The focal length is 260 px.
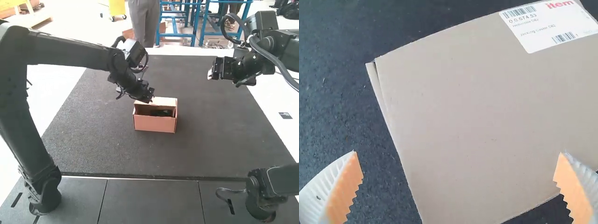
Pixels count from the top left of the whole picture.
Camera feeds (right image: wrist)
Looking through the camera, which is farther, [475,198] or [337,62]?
[337,62]

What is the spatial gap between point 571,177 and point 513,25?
11.1cm

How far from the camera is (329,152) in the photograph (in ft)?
0.797

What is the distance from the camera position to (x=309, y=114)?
24.8 centimetres

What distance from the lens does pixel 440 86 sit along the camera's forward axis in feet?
0.526

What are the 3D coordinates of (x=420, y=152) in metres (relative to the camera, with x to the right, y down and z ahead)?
(-0.024, 0.022, 0.155)

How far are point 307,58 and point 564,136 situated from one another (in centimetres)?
28.7

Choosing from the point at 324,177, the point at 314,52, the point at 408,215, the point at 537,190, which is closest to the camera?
the point at 324,177

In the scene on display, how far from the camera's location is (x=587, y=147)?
155mm

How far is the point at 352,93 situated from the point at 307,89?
6.7cm

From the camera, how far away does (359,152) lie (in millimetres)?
244

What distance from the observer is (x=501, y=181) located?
15.2cm

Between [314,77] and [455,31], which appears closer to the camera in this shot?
[455,31]

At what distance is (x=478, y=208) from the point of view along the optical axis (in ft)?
0.487

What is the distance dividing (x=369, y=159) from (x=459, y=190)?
0.129 meters

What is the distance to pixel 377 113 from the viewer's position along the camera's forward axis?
0.249 metres

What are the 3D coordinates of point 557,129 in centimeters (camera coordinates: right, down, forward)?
(6.4, 0.8, 15.8)

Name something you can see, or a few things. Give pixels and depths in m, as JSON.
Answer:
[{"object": "white label", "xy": [547, 23], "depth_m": 0.169}, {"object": "lid", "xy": [476, 120], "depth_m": 0.158}]
